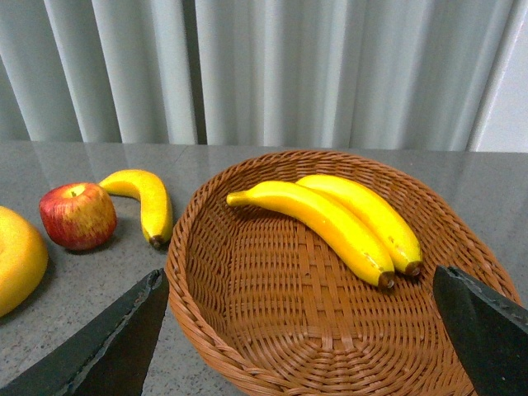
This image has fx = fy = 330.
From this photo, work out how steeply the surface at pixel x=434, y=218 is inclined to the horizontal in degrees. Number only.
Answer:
76
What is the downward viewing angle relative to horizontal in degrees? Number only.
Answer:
29
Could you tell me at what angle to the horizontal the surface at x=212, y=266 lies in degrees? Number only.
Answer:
53
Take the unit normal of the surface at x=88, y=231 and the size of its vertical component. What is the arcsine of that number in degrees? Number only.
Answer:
1
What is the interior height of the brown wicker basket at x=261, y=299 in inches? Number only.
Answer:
2.2
